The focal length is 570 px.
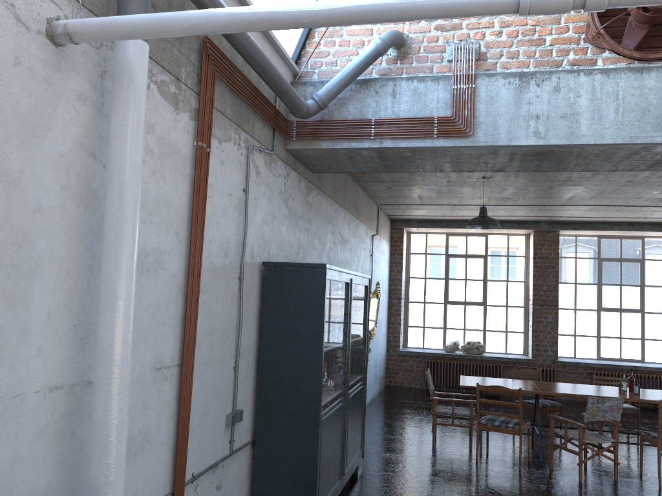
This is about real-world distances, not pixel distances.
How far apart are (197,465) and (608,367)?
10.9 m

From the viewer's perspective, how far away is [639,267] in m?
13.1

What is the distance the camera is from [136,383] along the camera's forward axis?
3118 millimetres

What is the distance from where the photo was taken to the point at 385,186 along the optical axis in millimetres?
9660

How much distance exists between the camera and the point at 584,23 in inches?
201

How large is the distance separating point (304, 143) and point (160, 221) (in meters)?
2.44

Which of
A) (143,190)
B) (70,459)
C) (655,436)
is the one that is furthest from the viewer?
(655,436)

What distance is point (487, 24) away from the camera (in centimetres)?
531

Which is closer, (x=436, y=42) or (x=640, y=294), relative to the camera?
(x=436, y=42)

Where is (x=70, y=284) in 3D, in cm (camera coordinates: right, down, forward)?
(-117, 16, 258)

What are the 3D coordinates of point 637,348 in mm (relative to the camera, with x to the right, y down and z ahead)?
(6925, 2269, 12942)

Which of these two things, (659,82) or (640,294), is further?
(640,294)

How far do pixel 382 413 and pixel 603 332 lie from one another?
619cm

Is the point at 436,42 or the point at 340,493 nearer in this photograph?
the point at 436,42

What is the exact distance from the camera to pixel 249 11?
221 cm

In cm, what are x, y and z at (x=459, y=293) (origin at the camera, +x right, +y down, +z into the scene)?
(313, 111, 1393)

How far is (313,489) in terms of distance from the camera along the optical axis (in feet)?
15.3

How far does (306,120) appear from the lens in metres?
5.49

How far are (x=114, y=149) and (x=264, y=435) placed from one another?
3.02 m

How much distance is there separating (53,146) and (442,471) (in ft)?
19.4

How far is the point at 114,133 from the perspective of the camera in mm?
2571

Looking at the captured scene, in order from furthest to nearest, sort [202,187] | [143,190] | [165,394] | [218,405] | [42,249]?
[218,405], [202,187], [165,394], [143,190], [42,249]

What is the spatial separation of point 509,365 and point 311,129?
9.09 metres
